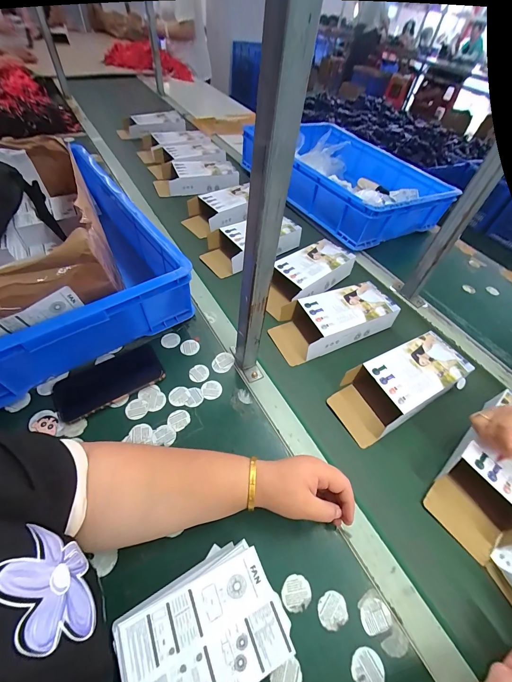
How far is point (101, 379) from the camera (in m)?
0.463
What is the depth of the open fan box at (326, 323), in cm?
57.4
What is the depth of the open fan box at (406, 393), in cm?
49.2
